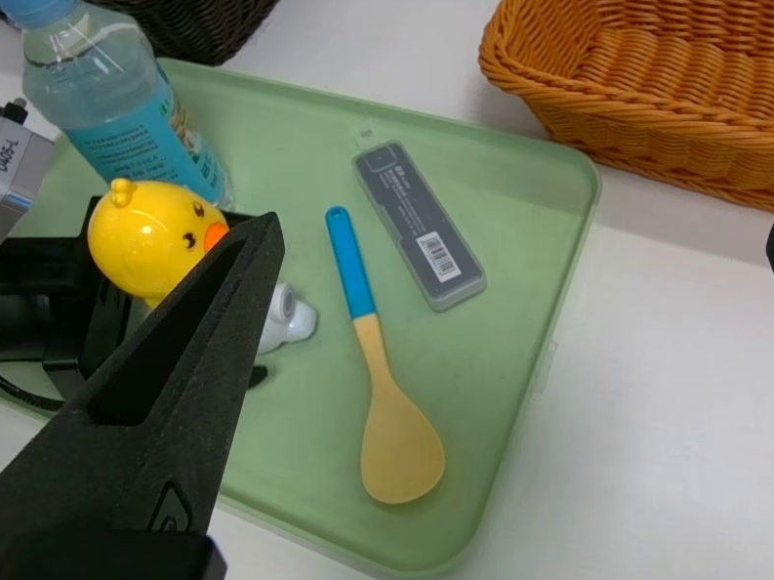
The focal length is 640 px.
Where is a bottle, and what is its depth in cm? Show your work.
Location: (97, 88)
Opposite edges: (50, 120), (155, 58)
Apparent size = sqrt((155 - 50)^2 + (120 - 58)^2) = 122 px
Physical size: about 5.9 cm
Distance = focal length * physical size / apparent size = 640 * 5.9 / 122 = 31.0 cm
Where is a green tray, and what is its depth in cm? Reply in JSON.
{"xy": [513, 184], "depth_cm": 40.7}
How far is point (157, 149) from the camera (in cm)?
34.2
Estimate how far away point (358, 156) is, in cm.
41.2
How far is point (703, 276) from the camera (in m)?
0.361
